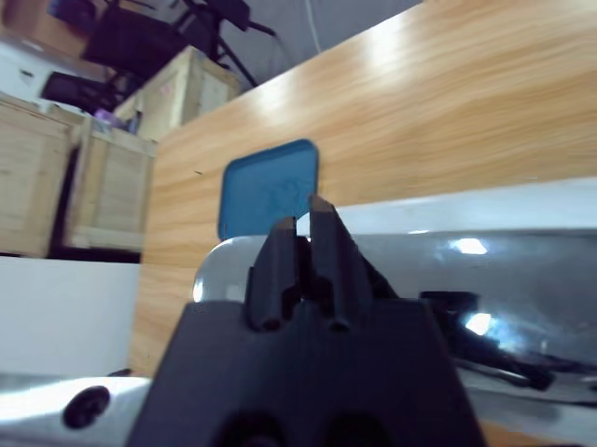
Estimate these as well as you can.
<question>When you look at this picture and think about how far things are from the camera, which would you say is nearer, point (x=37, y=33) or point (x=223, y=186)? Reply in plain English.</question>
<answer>Point (x=223, y=186) is nearer.</answer>
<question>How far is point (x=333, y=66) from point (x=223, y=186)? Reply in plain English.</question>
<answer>Close to 299 millimeters.</answer>
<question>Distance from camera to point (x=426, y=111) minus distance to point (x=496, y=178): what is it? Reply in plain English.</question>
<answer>It's 53 millimeters deeper.</answer>
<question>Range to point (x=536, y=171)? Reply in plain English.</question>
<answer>Somewhere near 260 millimeters.</answer>
